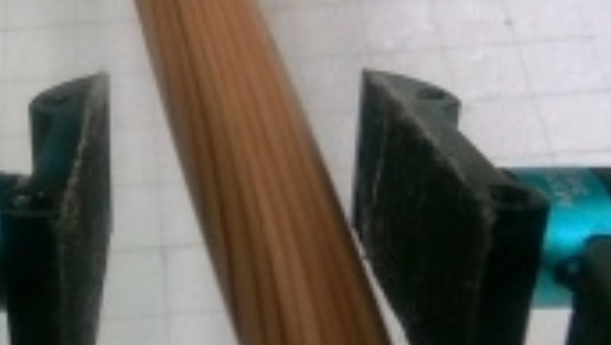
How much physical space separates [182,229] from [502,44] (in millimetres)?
120

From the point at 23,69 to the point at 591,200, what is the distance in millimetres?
201

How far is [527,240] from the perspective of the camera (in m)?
0.074

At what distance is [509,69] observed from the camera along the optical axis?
0.259 meters

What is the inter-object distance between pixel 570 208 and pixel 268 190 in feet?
0.092

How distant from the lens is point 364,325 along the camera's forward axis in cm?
7.4

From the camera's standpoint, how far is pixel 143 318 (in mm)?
214

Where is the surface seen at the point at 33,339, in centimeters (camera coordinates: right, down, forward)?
(-2.8, 1.7, 7.6)

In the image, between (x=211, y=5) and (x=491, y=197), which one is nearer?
(x=491, y=197)

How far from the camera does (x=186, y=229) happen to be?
226mm

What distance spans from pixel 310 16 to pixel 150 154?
0.237ft

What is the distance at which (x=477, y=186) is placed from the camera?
0.250ft

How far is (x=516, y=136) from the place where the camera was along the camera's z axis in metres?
0.250

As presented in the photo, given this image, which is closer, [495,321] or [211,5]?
[495,321]

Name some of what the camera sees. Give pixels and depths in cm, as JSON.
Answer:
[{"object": "wooden handle", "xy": [257, 218], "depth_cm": 7.5}]

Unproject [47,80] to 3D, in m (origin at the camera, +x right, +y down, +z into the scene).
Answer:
(-0.083, -0.029, 0.238)

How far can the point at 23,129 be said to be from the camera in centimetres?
23.1
